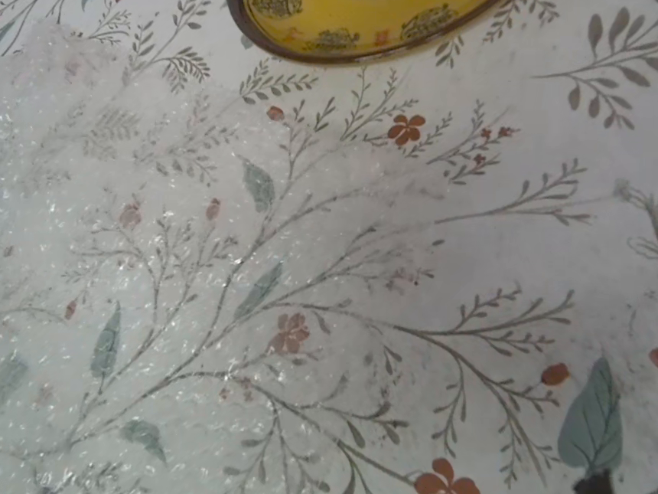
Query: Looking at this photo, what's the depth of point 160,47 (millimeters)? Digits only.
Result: 284
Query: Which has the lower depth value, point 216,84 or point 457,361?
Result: point 457,361
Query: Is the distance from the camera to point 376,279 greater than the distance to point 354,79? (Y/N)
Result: N
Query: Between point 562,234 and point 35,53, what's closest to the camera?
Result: point 562,234
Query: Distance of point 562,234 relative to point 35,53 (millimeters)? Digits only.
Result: 326
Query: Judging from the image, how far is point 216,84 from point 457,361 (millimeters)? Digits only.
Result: 173
